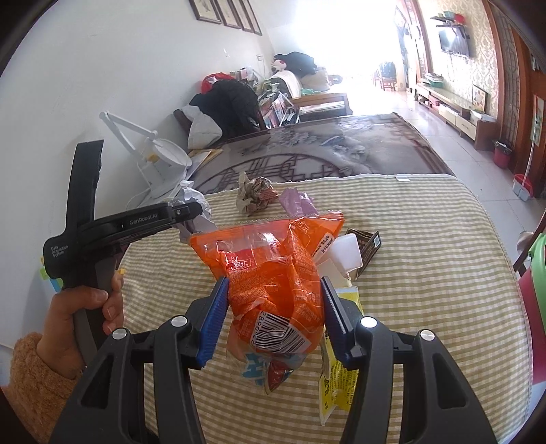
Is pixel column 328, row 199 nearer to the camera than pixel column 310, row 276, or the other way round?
Pixel column 310, row 276

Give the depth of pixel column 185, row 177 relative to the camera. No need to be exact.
About 61 cm

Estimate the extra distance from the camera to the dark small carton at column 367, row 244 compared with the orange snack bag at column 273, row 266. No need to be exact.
About 12 cm

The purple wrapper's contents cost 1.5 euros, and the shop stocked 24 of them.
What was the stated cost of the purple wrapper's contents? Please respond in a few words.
1.5 euros

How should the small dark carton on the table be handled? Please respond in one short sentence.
It should be gripped gently by its opposite sides so that it is not crushed.

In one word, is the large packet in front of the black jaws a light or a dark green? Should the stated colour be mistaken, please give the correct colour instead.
Orange

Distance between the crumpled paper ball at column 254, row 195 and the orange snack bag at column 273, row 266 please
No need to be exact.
About 26 cm

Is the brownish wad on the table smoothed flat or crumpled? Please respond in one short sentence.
The brownish wad is crumpled.

